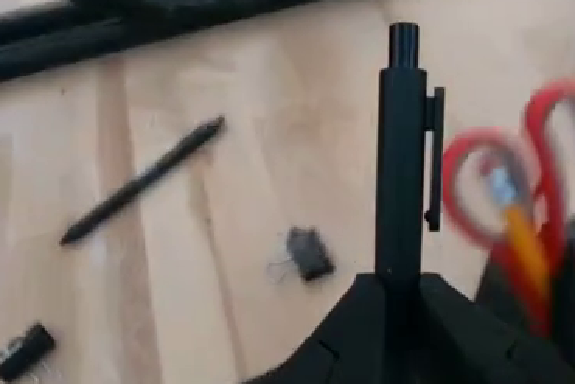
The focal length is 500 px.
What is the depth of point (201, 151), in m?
0.38
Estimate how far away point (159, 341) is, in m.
0.30
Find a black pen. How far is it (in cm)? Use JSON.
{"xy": [207, 131], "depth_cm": 38.6}
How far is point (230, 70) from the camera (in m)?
0.43
